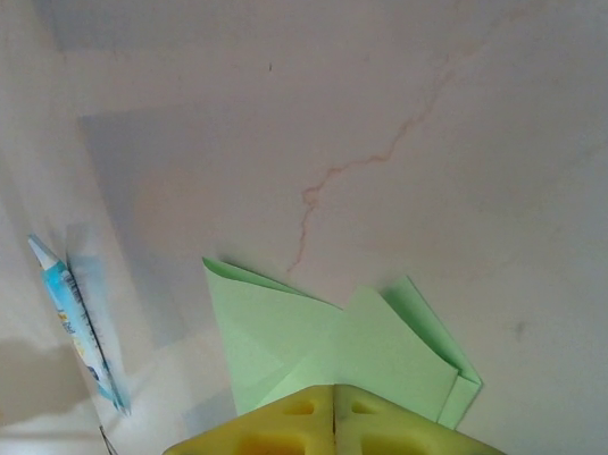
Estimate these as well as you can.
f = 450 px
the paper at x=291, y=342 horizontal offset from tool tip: Left 1.0 centimetres.
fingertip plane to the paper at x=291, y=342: 1.4 centimetres.
